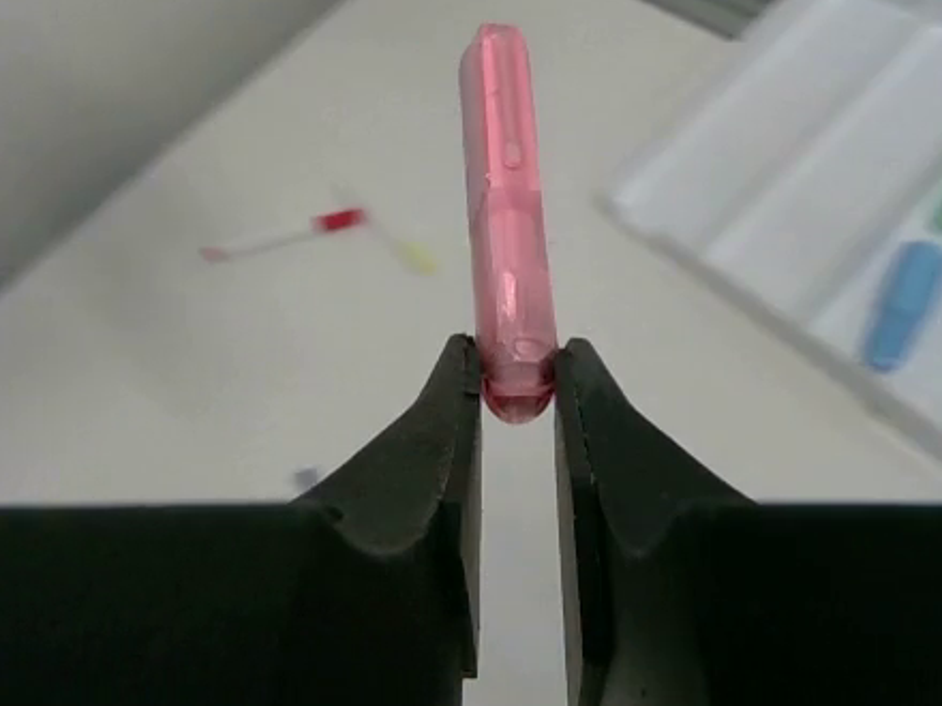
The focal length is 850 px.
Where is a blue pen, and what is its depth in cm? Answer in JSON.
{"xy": [919, 272], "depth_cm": 48.0}
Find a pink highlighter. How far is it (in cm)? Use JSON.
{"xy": [514, 311], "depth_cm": 13.5}
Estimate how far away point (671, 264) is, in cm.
54.3
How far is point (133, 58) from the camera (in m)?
0.766
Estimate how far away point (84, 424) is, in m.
0.598
